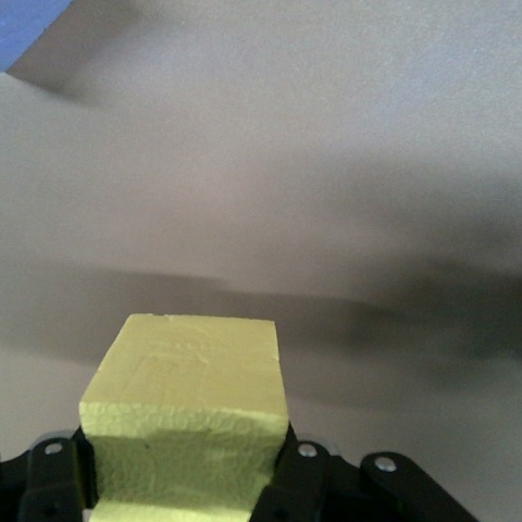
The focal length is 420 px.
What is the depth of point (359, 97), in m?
0.181
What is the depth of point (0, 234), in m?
0.222
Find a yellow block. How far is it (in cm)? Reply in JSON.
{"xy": [185, 412], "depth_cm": 11.3}
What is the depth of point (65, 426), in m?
0.277
